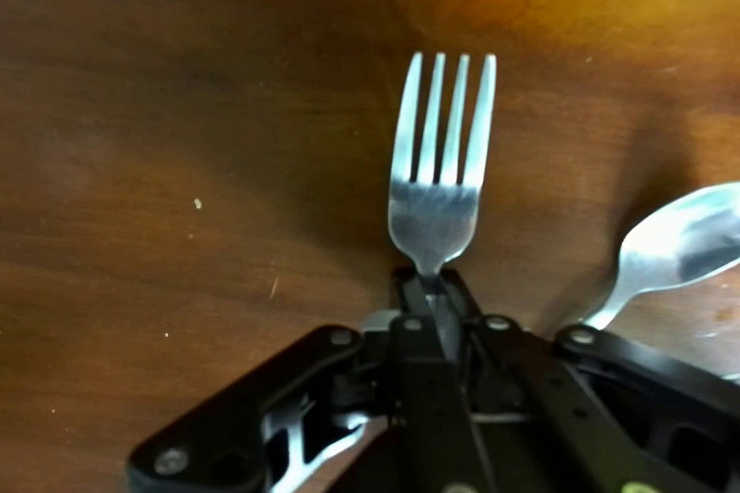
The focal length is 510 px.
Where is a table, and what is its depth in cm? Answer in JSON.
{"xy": [95, 166], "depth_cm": 17.4}
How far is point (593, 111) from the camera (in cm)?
15.7
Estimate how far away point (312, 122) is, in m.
0.164
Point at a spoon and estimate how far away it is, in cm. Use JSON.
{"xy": [698, 237], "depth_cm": 16.6}
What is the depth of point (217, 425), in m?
0.092
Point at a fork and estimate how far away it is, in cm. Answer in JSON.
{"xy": [435, 215], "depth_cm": 16.4}
